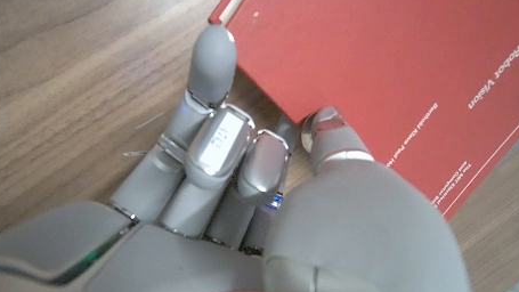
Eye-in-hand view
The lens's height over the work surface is 6.5 inches.
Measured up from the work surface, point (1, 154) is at 0.0 inches.
